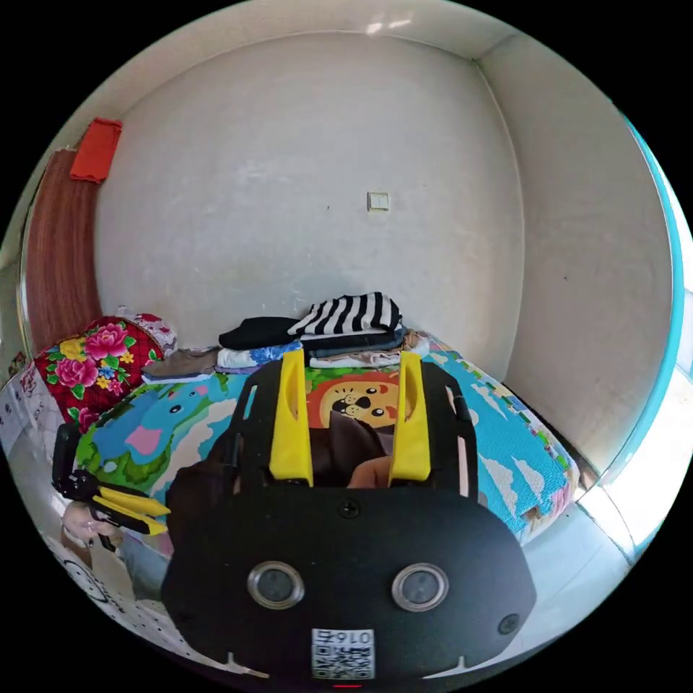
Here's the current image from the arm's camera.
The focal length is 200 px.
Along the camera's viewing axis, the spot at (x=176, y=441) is 49.0 cm out.
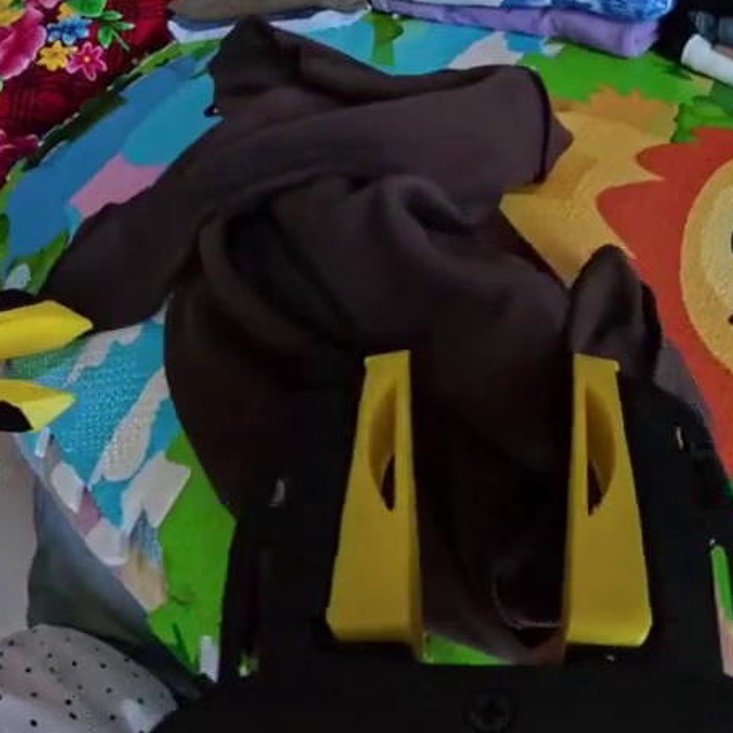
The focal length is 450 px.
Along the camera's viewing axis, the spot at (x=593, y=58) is 46.0 cm out.
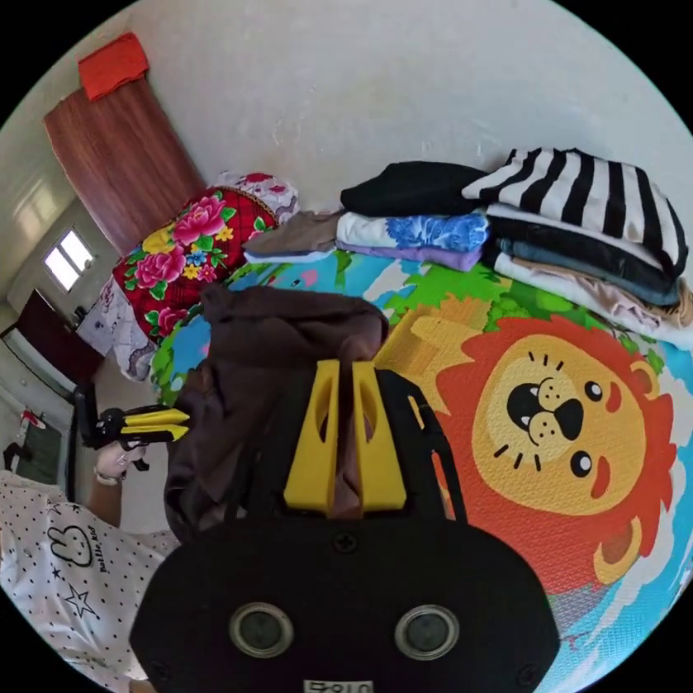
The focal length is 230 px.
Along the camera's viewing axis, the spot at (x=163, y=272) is 85.9 cm out.
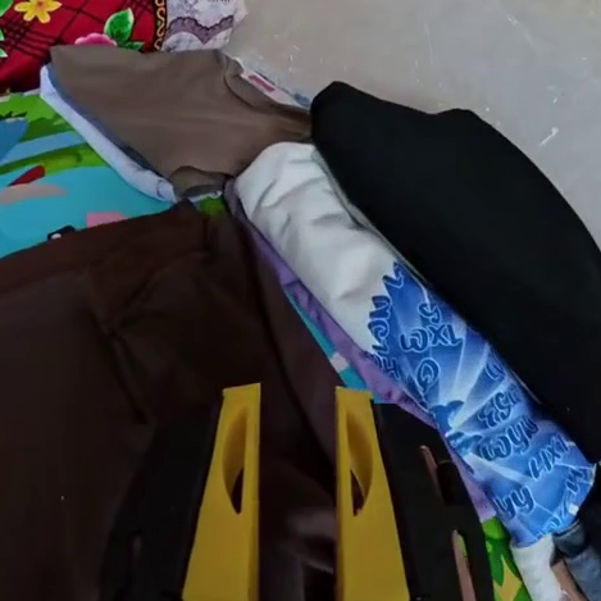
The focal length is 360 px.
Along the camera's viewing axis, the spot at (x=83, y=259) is 32.0 cm out.
